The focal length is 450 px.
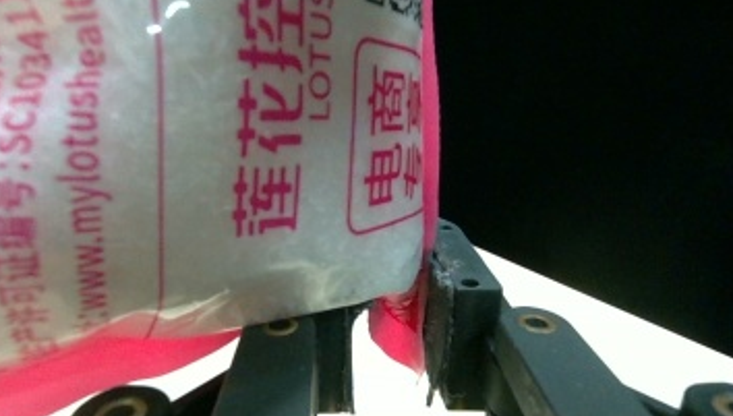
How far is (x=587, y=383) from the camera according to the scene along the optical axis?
0.059 metres

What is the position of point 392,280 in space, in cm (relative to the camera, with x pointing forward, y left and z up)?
(8.1, -0.5, -1.3)

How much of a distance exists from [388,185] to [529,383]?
0.036 metres

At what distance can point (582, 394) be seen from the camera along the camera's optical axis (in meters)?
0.057

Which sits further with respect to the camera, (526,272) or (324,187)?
(526,272)

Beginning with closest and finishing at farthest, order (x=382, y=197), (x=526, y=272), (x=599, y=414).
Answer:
(x=599, y=414), (x=382, y=197), (x=526, y=272)

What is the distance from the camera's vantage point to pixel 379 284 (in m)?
0.080

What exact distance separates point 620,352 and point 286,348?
0.259m

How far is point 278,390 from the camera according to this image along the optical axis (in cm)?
5.7

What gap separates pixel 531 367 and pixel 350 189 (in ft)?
0.119

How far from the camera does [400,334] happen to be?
0.090m

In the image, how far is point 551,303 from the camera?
0.299 metres

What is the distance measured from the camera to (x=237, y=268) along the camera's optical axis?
66 millimetres

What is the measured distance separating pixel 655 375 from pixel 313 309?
0.824ft

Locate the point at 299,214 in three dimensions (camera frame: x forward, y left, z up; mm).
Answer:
(67, 10, -1)

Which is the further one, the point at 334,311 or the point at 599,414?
the point at 334,311

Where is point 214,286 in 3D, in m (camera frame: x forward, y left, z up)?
(0.065, 0.023, -0.012)

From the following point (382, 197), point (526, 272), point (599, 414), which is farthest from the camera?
point (526, 272)

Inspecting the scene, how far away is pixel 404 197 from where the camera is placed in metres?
0.077

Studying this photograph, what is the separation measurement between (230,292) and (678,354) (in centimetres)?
29.3

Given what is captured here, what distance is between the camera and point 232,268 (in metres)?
0.065

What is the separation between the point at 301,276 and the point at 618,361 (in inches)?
9.80

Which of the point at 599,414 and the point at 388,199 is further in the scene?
the point at 388,199
